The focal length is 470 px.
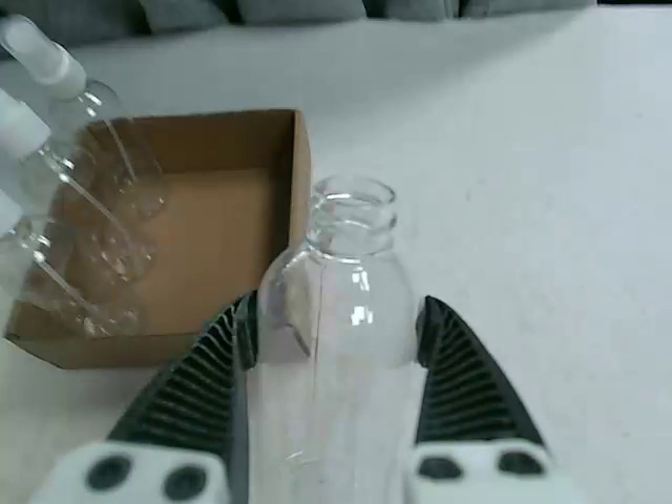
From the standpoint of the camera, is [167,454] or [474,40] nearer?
[167,454]

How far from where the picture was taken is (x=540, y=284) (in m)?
0.29

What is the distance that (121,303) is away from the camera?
30.3cm

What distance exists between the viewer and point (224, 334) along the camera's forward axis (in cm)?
11.4

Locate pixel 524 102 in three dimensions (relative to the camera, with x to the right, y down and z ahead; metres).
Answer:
(0.141, -0.118, 0.373)

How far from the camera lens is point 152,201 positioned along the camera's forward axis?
33.7 centimetres

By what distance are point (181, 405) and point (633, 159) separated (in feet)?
1.17

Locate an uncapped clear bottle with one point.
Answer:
[338,305]

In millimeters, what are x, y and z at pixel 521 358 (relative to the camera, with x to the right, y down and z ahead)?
(101, 61, 272)

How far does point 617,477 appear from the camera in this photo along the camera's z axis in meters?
0.24

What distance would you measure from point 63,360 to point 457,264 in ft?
0.81

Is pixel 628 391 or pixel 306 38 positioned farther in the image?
pixel 306 38

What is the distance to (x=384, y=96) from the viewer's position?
389 mm

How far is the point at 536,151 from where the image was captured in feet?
1.14

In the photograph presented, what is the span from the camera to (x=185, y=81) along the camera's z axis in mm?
414

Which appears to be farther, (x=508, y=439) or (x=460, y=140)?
(x=460, y=140)

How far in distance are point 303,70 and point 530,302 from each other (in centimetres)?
26.8

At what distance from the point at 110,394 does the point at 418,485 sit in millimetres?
259
